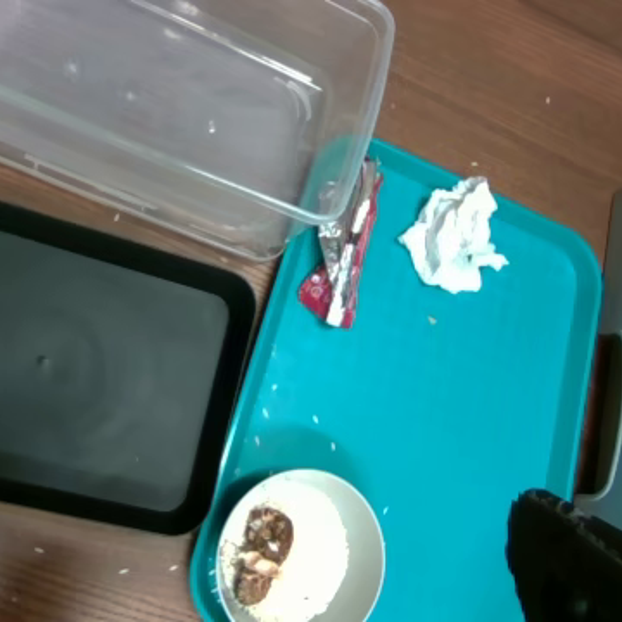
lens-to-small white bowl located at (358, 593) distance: 39.3 cm.
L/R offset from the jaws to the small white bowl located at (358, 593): 8.2 cm right.
